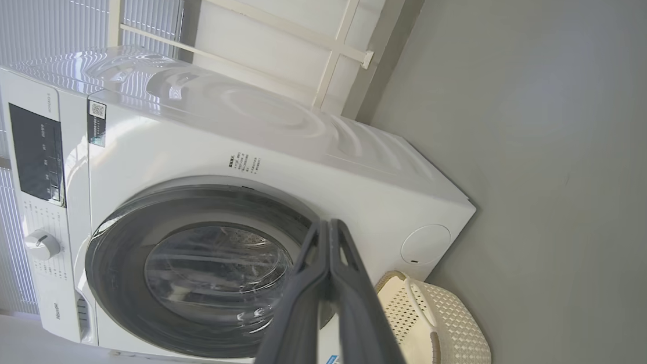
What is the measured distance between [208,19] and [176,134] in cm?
87.4

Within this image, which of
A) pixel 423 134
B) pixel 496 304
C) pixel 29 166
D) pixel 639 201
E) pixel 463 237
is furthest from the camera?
pixel 423 134

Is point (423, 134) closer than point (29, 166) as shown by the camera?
No

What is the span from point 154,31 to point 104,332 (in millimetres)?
1007

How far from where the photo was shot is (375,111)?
3.972 feet

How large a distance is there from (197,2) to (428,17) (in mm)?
834

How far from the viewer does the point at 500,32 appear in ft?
2.07

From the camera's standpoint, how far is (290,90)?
3.974ft

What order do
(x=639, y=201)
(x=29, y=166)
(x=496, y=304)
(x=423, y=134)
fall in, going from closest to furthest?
(x=639, y=201) < (x=29, y=166) < (x=496, y=304) < (x=423, y=134)

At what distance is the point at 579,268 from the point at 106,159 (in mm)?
686

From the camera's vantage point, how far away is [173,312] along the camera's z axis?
567 millimetres

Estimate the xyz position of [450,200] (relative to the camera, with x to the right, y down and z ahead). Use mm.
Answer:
(240, 36, 538)

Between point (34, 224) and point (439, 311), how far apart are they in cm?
65.5

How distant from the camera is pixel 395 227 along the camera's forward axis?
1.790ft

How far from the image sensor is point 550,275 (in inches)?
16.67

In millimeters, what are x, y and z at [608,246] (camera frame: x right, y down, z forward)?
(370, 83, 360)

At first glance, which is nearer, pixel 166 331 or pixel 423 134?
pixel 166 331

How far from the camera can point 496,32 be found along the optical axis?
0.65 m

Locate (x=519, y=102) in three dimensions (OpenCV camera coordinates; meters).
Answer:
(0.378, -0.153, 0.545)

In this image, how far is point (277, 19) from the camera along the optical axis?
105.0 cm

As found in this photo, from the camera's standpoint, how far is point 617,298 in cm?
33.8

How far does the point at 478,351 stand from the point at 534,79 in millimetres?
483
